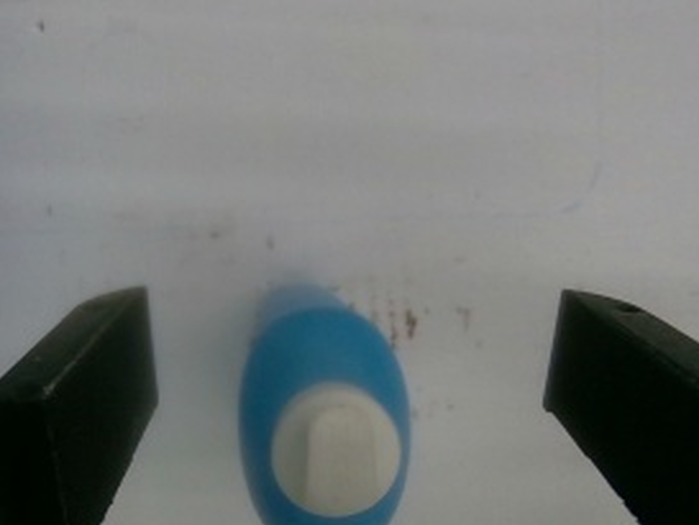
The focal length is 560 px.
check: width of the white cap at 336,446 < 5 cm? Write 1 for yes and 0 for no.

1

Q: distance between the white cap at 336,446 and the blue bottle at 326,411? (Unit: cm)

0.9 cm

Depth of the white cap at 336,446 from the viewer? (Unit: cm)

13.1 cm

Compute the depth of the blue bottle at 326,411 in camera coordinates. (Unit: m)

0.132 m

